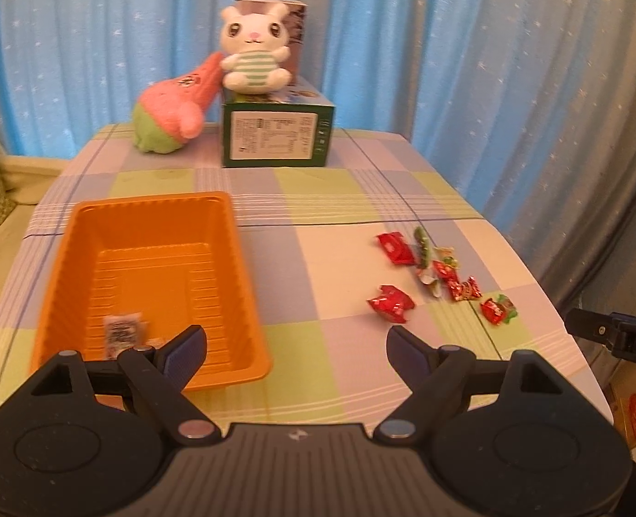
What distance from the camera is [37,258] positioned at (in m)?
0.364

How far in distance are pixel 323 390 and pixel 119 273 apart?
285 millimetres

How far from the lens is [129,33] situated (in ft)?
2.302

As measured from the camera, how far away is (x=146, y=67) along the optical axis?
2.545 ft

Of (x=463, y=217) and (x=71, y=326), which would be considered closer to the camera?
(x=71, y=326)

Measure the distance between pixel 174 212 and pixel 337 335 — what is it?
0.835ft

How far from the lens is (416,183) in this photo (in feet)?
2.226

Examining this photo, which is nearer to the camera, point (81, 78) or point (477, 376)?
point (477, 376)

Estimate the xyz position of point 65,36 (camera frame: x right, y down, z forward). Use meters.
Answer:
(-0.795, -0.705, 0.693)

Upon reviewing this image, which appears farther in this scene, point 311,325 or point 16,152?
point 16,152

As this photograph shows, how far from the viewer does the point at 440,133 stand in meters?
0.969

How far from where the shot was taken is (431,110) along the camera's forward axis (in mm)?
908

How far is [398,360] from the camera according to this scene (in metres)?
0.121

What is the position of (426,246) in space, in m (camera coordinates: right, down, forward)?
(0.155, -0.016, 0.477)

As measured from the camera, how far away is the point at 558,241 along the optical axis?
105.0cm

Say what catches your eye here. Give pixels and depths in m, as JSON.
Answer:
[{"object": "white rabbit plush", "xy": [254, 48], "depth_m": 0.511}, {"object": "small grey snack packet", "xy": [123, 330], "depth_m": 0.301}, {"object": "green box", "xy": [277, 133], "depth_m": 0.589}, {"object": "orange tray", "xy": [77, 255], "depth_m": 0.333}]

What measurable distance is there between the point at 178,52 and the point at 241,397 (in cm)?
93.0

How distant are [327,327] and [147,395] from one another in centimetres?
32.4
